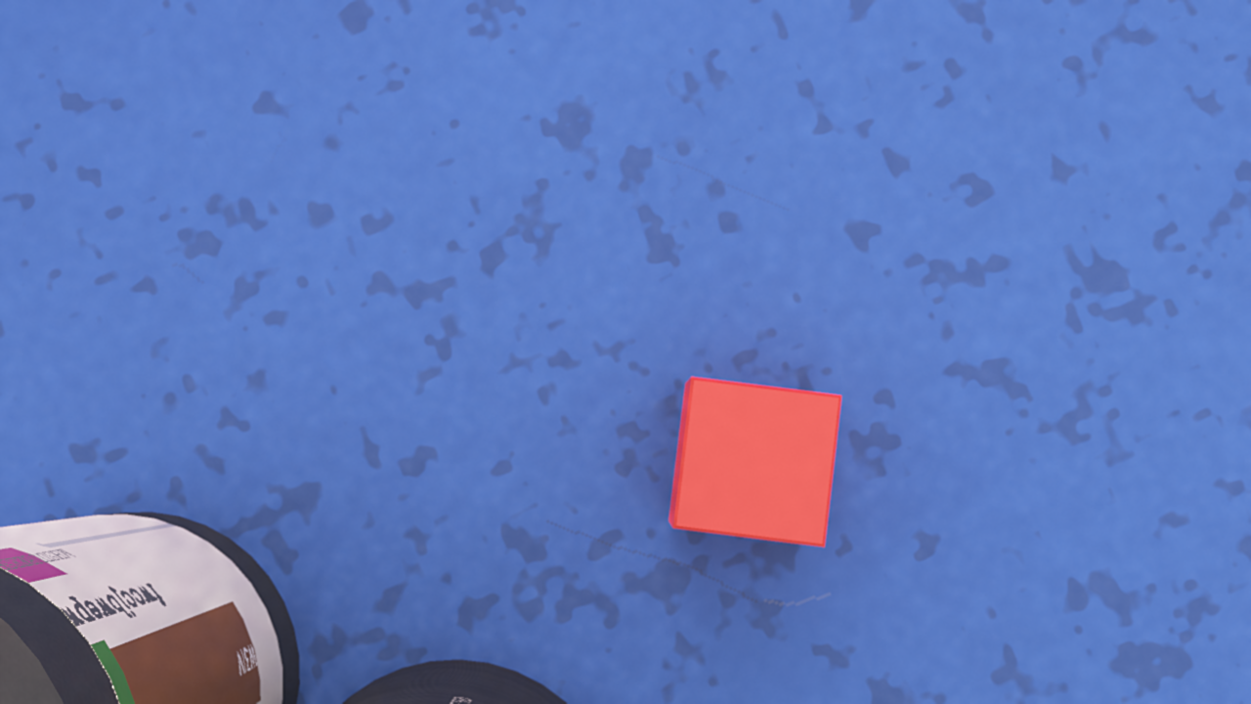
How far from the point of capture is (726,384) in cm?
26.8

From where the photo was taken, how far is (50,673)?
0.180 meters

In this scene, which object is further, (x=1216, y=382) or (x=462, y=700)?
(x=1216, y=382)

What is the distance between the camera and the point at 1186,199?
0.299m

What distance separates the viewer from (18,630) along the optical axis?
0.591 ft

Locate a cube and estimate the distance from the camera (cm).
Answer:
(754, 462), 26.7 cm

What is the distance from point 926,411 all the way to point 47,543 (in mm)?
172

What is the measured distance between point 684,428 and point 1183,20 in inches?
5.57

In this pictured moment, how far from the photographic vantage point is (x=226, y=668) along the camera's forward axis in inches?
9.57

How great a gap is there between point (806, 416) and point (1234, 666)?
10.9cm

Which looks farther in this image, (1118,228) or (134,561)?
(1118,228)

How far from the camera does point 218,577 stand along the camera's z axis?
0.265 meters

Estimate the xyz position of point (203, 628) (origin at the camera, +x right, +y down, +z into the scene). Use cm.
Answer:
(-7.2, 4.7, 24.0)

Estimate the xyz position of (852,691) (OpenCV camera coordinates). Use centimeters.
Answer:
(4.7, 7.0, 29.2)

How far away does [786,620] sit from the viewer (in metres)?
0.293

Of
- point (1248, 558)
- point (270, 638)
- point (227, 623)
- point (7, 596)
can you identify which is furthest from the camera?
point (1248, 558)

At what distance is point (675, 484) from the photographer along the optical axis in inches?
11.01

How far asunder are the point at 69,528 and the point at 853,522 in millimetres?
153
